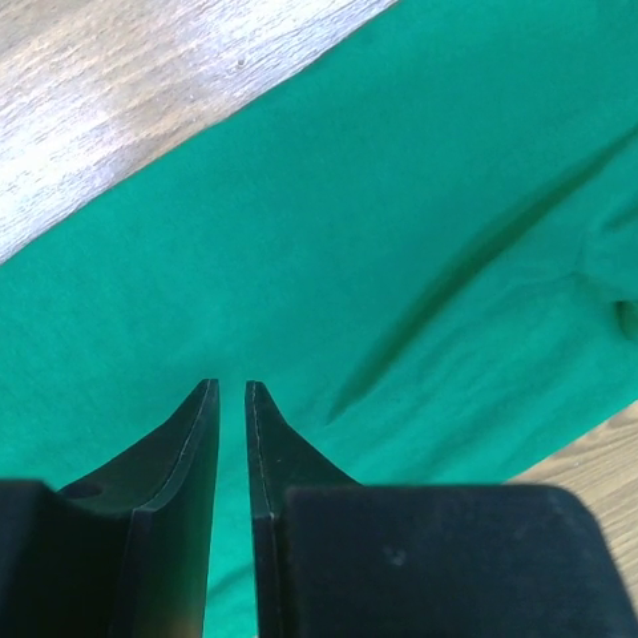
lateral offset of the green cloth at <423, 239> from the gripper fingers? 6.7 cm to the right
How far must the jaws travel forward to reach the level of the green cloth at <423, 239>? 6.1 cm
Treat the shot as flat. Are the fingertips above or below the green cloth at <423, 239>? below
